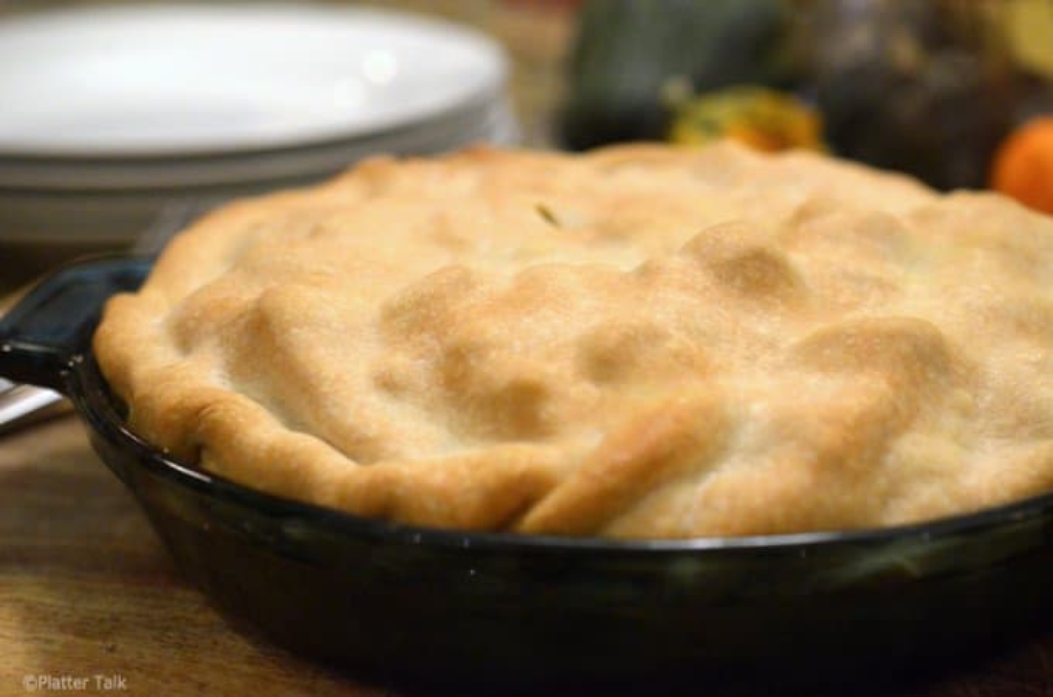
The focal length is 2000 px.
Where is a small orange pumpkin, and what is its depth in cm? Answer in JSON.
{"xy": [1027, 164], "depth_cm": 133.1}
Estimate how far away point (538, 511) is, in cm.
83.0
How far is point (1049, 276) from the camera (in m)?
0.965
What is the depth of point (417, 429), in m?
0.872
